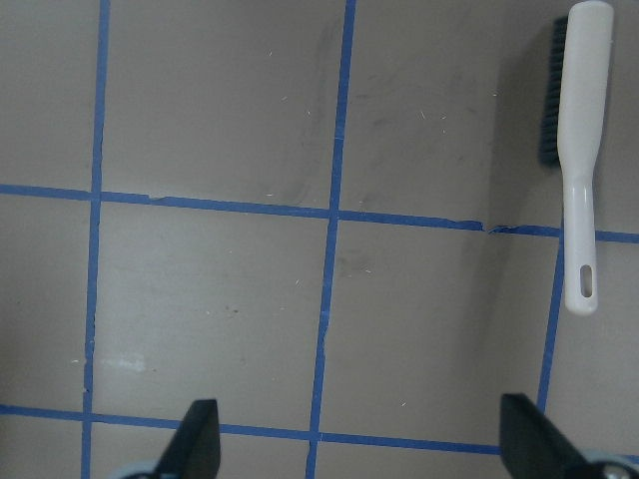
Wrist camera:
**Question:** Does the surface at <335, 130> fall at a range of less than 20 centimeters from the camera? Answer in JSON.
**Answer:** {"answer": false}

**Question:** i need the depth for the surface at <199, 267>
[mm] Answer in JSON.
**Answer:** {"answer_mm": 481}

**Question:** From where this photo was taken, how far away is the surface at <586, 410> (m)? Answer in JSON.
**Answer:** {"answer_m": 0.493}

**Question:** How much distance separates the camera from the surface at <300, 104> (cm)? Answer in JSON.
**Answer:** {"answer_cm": 46.3}

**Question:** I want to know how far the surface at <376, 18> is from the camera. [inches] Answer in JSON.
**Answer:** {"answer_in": 17.9}

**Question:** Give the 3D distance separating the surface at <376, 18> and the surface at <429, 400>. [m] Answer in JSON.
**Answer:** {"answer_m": 0.395}

